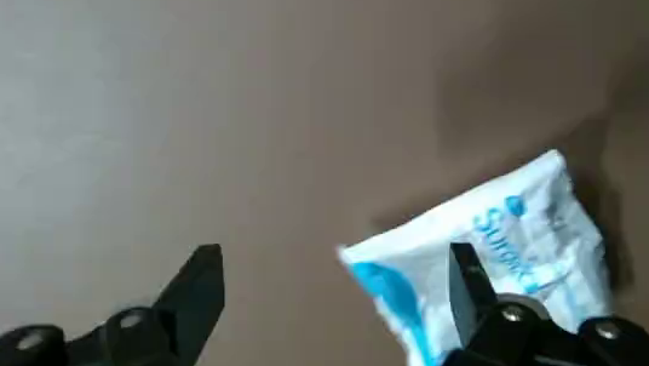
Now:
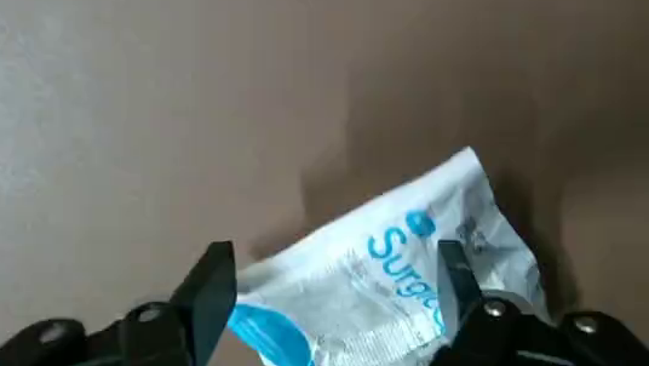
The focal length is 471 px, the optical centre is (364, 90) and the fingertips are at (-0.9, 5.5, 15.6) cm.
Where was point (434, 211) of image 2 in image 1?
[526, 196]
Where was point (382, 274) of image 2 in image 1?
[483, 244]
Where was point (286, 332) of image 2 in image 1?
[400, 287]
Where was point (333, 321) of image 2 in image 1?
[439, 280]
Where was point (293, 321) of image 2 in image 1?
[406, 278]
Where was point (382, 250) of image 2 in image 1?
[484, 224]
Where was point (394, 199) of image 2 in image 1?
[493, 186]
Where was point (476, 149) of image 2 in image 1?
[558, 147]
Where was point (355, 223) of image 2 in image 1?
[462, 204]
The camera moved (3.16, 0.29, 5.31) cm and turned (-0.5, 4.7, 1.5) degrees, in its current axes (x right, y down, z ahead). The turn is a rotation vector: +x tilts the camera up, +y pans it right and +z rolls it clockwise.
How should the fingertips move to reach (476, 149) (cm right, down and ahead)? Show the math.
In image 1: (558, 147)
Lens distortion: small
With the camera's turn undone = (558, 147) rotated by (0.5, -4.7, -1.5) degrees = (515, 137)
Shift in x = 515 − 476 = 39 px
Pixels from centre = 515 − 364 = 151 px
Depth = (focal length × move right − pixels from centre × move ahead) ÷ shift = (471 × 3.16 − 151 × 5.31) ÷ 39 = (1488.36 − 801.81) ÷ 39 = 686.55 ÷ 39 = 17.6 cm
Right of the camera = (x − centre x) × depth ÷ focal length = (476 − 364) × 17.6 ÷ 471 = 4.2 cm
Down from the camera = (y − centre y) × depth ÷ focal length = (149 − 90) × 17.6 ÷ 471 = 2.2 cm
Offset = (right, down, depth) − fingertips = (4.2, 2.2, 17.6) − (-0.9, 5.5, 15.6) = (5.1, -3.3, 2.0) cm
Between the fingers? no
